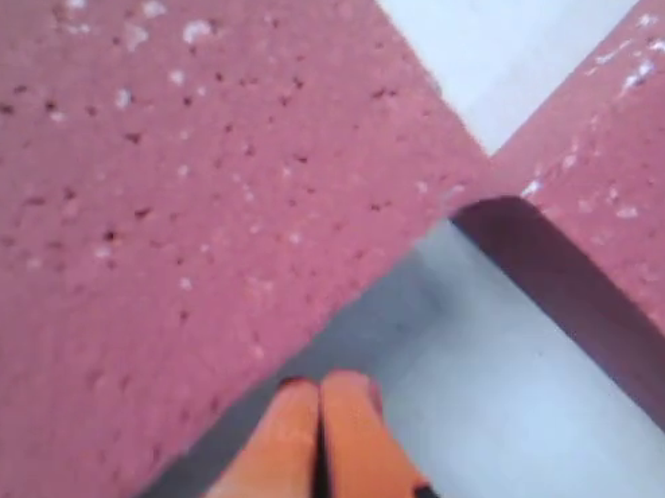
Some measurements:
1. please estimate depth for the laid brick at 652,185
13.5 cm
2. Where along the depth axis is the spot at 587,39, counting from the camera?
18.6 cm
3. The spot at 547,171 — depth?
13.1 cm
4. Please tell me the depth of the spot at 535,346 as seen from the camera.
18.0 cm
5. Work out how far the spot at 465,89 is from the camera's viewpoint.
18.0 cm
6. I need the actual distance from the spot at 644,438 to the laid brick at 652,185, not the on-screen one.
8.5 cm
